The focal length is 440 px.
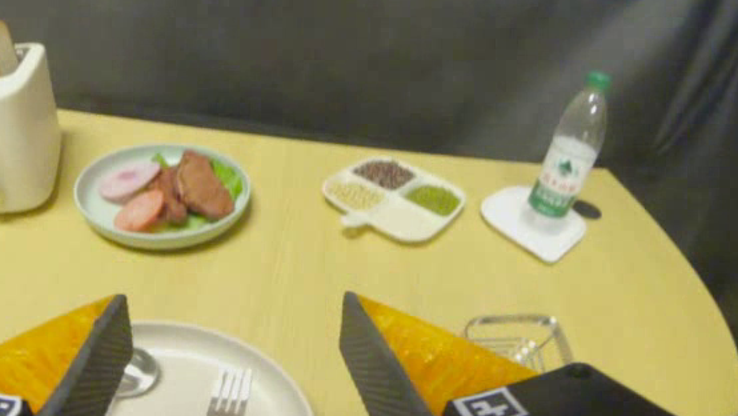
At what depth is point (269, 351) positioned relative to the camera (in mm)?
346

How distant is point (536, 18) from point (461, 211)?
0.40 metres

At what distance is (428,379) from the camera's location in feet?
0.35

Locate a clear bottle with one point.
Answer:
(568, 152)

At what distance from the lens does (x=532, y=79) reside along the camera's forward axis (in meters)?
0.72

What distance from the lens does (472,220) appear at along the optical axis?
0.57 metres

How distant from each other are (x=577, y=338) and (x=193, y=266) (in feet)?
1.34

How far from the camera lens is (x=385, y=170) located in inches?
24.50

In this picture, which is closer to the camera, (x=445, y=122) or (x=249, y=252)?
(x=249, y=252)

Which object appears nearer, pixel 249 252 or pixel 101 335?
pixel 101 335

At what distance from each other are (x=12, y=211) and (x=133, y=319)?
0.23 m

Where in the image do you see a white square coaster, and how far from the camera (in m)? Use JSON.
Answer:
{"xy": [532, 223], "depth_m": 0.547}

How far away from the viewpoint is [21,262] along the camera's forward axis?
33.8 cm

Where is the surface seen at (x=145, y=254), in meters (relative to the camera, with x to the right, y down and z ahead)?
(-0.223, 0.062, 0.406)

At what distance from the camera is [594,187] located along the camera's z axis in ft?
2.25

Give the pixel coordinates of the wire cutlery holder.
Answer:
[513, 338]

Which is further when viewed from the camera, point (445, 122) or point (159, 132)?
point (445, 122)

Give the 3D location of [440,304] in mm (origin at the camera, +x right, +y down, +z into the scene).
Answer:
(76, 112, 431)

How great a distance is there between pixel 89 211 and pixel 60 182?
0.10 metres

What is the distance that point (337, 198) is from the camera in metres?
0.54
